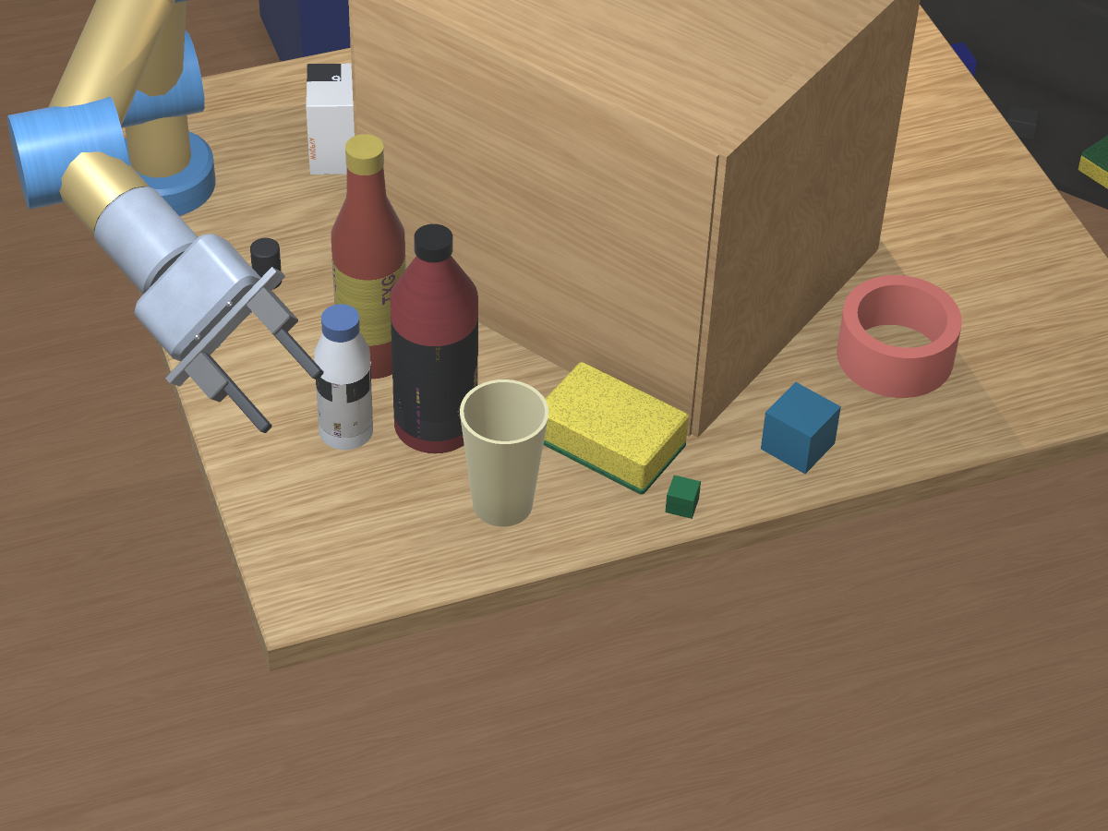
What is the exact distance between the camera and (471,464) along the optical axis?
189.8 centimetres

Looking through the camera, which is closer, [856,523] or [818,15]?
[818,15]

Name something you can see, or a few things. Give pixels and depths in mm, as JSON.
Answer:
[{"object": "cup", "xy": [503, 448], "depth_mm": 1859}, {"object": "bottle", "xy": [433, 343], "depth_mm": 1900}]

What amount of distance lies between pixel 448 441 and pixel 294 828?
88.4cm

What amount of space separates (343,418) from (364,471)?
0.156 feet

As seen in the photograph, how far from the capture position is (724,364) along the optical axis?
1.99 metres

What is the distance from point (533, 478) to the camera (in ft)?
6.27

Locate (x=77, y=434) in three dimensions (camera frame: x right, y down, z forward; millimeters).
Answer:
(-614, 24, 3123)

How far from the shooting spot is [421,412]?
195.9 centimetres

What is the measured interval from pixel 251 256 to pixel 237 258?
1.079 feet

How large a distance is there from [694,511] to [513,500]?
151 mm

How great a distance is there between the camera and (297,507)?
194.9 centimetres

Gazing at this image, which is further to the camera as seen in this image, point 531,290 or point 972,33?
point 972,33

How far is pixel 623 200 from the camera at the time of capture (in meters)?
1.89

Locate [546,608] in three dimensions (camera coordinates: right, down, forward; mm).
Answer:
(-10, 234, 2948)

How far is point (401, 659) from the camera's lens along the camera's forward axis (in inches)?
113.73

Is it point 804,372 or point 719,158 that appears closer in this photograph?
point 719,158

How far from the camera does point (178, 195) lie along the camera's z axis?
7.085 ft
